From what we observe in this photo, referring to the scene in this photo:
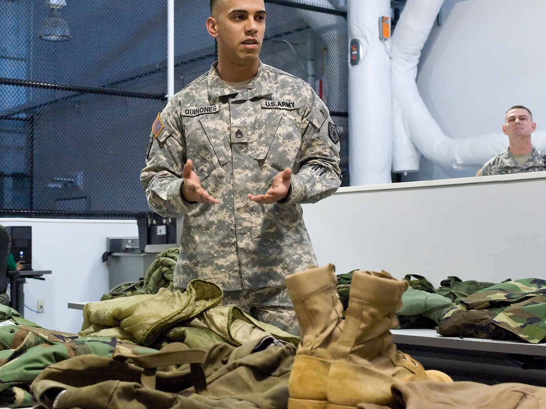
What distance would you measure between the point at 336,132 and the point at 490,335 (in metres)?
0.77

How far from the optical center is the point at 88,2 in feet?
22.3

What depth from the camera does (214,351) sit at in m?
1.26

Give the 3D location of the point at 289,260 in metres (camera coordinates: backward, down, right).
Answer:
(-2.06, 0.16, 0.05)

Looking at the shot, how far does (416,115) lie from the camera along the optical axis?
21.5ft

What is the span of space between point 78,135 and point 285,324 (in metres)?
5.63

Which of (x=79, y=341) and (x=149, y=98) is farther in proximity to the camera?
(x=149, y=98)

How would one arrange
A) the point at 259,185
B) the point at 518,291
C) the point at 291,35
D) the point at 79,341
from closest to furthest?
the point at 79,341
the point at 259,185
the point at 518,291
the point at 291,35

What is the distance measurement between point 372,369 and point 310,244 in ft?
3.69

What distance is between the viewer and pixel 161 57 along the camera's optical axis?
668cm

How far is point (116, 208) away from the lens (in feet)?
21.1

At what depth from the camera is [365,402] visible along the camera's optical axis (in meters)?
1.01

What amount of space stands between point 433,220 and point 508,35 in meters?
3.54

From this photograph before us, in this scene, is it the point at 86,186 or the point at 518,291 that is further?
the point at 86,186

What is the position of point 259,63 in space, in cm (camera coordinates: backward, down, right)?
(-225, -43, -4)

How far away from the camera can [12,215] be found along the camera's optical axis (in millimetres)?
5232

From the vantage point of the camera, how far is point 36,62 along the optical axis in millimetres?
6678

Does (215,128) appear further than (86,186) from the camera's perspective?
No

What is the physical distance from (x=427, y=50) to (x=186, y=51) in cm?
232

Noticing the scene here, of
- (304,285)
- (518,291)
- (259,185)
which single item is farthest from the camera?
(518,291)

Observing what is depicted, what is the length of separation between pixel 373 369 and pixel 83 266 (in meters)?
4.75

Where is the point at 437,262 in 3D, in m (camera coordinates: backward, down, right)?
(-3.49, 0.27, 0.78)

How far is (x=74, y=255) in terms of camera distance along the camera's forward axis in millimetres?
5461
